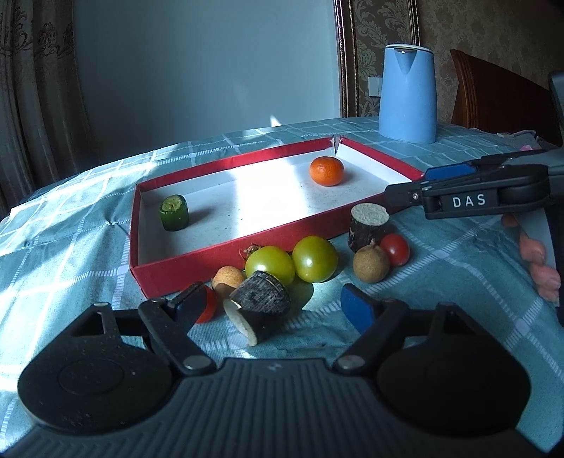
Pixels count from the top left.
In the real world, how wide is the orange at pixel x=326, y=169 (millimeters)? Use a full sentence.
In reality, the orange at pixel x=326, y=169 is 44 mm wide.
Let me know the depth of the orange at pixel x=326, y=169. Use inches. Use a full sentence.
The orange at pixel x=326, y=169 is at a depth of 12.3 in.
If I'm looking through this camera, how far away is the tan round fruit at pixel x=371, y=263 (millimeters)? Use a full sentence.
In this image, the depth of the tan round fruit at pixel x=371, y=263 is roughly 177 mm.
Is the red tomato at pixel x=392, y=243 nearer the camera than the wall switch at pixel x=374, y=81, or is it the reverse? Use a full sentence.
Looking at the red tomato at pixel x=392, y=243 and the wall switch at pixel x=374, y=81, the camera sits closer to the red tomato.
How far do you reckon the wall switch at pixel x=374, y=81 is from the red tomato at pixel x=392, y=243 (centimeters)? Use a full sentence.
The 3D distance between the wall switch at pixel x=374, y=81 and the red tomato at pixel x=392, y=243 comes to 104.0 cm.
